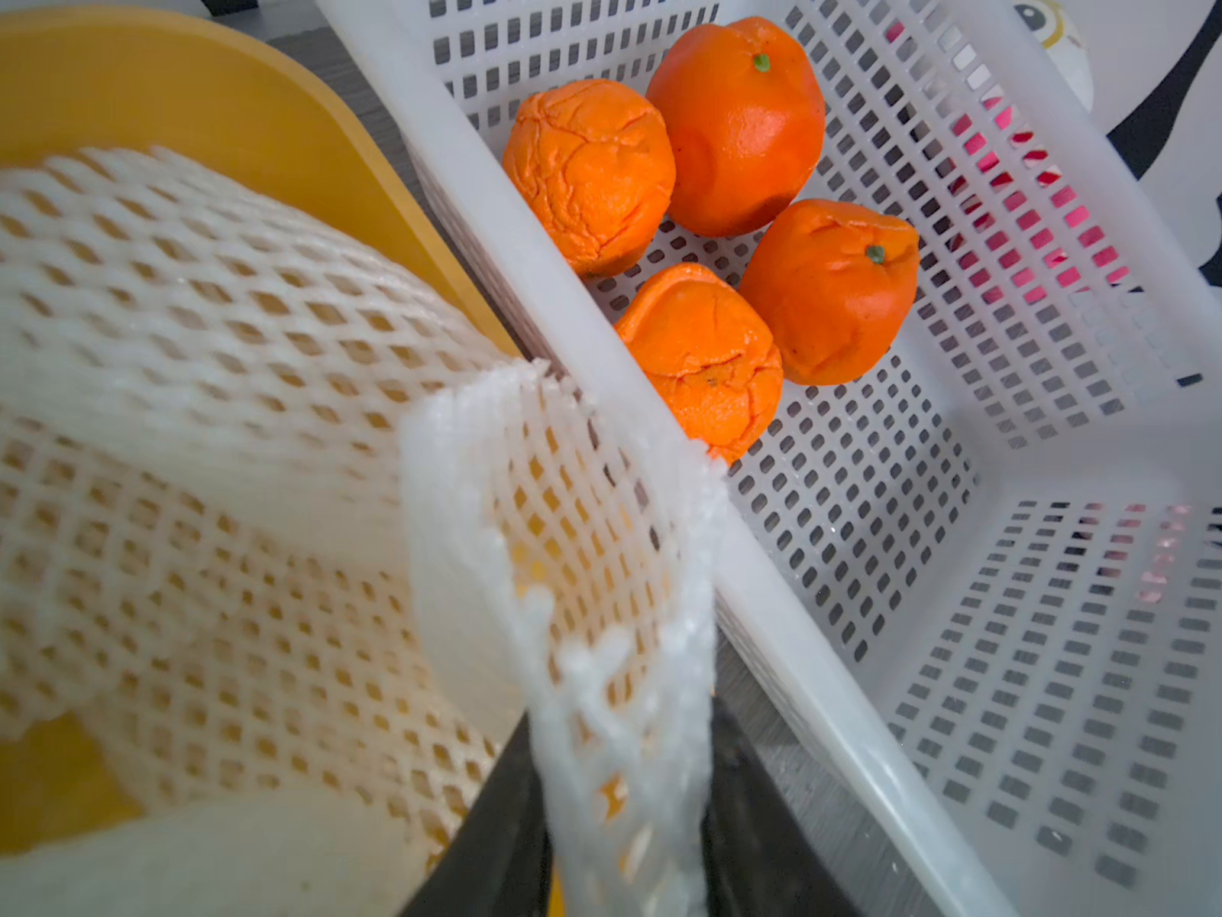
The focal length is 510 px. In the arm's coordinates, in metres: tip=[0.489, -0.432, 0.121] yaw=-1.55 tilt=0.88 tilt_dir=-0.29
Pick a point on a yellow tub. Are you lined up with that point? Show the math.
Yellow tub: pixel (71, 79)
Where the gripper would land if it went straight down: (596, 721)
Offset right in the image ~ -0.123 m
Offset up in the image ~ 0.124 m
Image right, in the arm's axes = (cos(yaw), sin(yaw)) = (cos(-1.55), sin(-1.55)) = (0.021, -1.000)
Image up, in the arm's axes = (-sin(yaw), cos(yaw)) = (1.000, 0.021)
Move = offset right * image right + offset up * image up = -0.123 * (0.021, -1.000) + 0.124 * (1.000, 0.021) = (0.121, 0.126) m
Goal = tip + move = (0.489, -0.432) + (0.121, 0.126) = (0.610, -0.306) m
Distance to move = sqrt(0.121**2 + 0.126**2) = 0.175 m
Lined up (within 0.02 m)? 0.175 >= 0.02, so no
